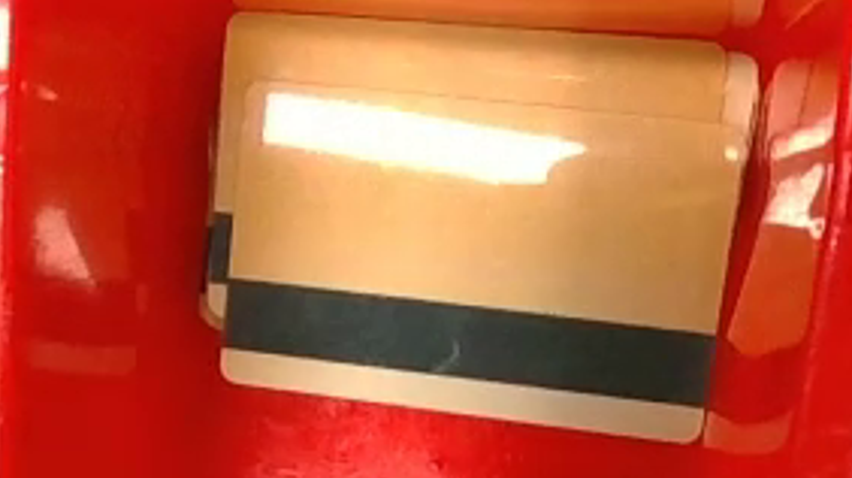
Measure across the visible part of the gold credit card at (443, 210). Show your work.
True size ≈ 9.1 cm
Edge pixels: (220, 183), (727, 246)
Apparent size = sqrt((727 - 220)^2 + (246 - 183)^2) = 511 px
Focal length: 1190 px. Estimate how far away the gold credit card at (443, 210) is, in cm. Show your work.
Depth = focal length * true size / apparent size = 1190 * 9.1 / 511 = 21.2 cm
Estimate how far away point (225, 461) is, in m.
0.237
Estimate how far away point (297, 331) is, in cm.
21.9
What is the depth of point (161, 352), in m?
0.217
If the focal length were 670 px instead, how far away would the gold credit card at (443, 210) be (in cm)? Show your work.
Depth = focal length * true size / apparent size = 670 * 9.1 / 511 = 11.9 cm
